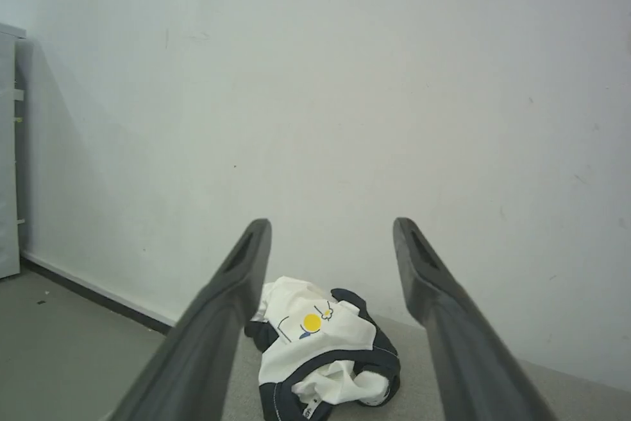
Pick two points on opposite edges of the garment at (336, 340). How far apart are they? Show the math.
Real size ≈ 14.3 cm
Edges: (262, 357), (381, 330)
Size in the image = √((381 - 262)² + (357 - 330)²) = 122 px
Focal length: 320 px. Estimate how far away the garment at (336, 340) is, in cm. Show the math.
Depth = focal length · real size / size in the image = 320 · 14.3 / 122 = 37.5 cm
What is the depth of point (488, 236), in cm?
62.2
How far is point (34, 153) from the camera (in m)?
1.063
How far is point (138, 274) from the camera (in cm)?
95.9
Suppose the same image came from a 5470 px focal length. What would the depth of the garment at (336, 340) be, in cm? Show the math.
Depth = focal length · real size / size in the image = 5470 · 14.3 / 122 = 641.2 cm
